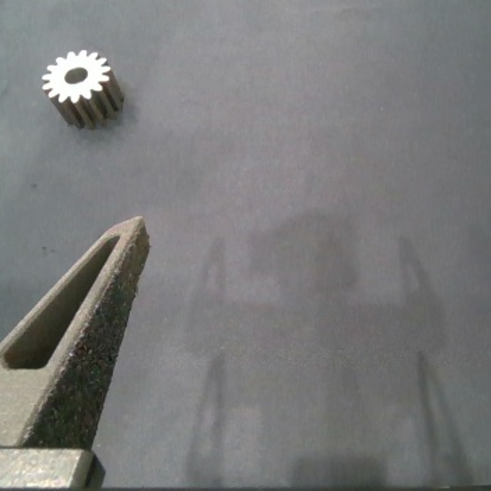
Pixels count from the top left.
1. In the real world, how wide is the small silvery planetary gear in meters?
0.039 m.
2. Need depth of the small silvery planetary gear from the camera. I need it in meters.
0.268 m.
